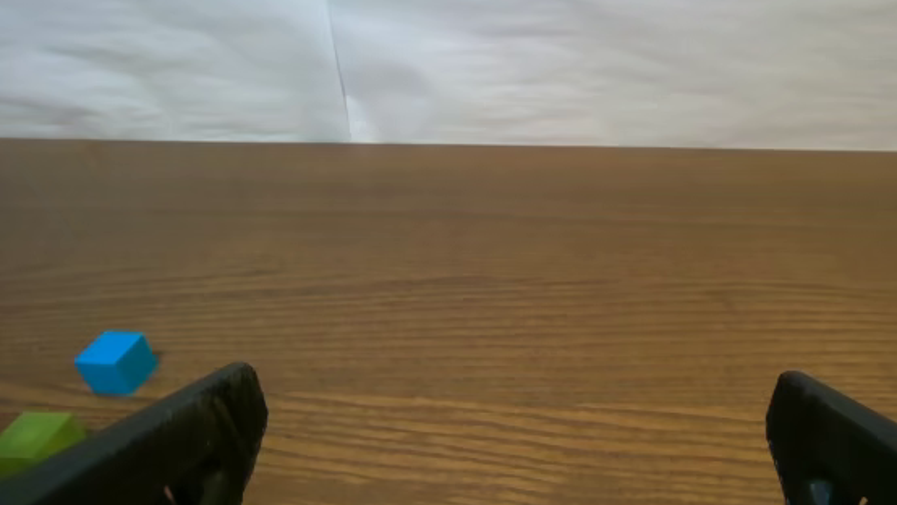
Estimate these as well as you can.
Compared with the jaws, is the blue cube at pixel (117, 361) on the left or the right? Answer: left
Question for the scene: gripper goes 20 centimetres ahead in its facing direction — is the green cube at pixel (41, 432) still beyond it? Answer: no
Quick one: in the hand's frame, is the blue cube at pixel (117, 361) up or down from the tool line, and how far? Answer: 13.9 centimetres down
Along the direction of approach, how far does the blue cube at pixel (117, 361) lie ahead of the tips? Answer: 16.1 centimetres
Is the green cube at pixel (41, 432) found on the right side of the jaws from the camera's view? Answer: no
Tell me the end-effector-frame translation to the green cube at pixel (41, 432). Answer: 24.2 centimetres left, 14.1 centimetres down, 11.1 centimetres forward
